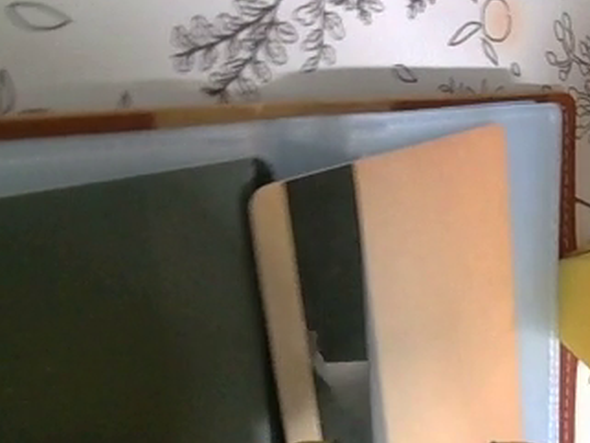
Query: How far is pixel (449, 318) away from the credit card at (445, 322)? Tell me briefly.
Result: ~0.1 centimeters
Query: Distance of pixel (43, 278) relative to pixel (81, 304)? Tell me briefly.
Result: My estimate is 0.6 centimeters.
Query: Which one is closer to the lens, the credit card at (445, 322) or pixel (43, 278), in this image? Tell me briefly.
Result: It looks like pixel (43, 278) is nearer.
